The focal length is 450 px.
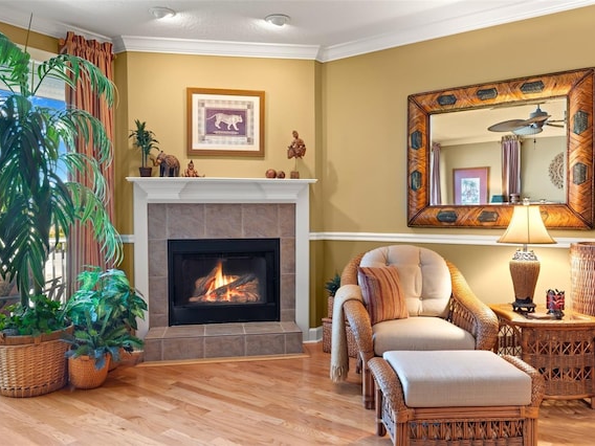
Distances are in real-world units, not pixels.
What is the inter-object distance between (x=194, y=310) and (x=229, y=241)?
67 centimetres

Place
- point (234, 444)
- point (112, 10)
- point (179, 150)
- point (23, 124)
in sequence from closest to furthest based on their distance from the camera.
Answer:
point (234, 444) < point (23, 124) < point (112, 10) < point (179, 150)

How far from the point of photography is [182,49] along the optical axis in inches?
152

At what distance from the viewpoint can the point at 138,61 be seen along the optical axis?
150 inches

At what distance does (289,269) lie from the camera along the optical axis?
159 inches

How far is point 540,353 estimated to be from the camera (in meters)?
2.72

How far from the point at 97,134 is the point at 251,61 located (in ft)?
5.08

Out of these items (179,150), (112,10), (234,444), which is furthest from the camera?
(179,150)

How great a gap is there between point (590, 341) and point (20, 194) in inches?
140

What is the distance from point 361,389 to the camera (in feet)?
9.78

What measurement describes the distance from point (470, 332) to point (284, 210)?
1894 millimetres

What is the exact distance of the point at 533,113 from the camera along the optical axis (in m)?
3.25

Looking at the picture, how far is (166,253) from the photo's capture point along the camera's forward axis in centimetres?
387

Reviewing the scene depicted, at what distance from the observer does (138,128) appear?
3.71 metres

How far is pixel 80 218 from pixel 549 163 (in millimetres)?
3256

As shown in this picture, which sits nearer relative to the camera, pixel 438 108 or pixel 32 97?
pixel 32 97

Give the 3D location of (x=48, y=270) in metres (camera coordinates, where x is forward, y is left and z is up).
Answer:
(3.72, 2.05, -0.39)

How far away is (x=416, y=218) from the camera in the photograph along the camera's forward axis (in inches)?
147

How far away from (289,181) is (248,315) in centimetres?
124

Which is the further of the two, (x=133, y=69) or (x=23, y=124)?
(x=133, y=69)

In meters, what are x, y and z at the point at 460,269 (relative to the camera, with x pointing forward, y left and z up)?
(3.58, -1.30, -0.37)

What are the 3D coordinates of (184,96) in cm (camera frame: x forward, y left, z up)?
(388, 97, 109)
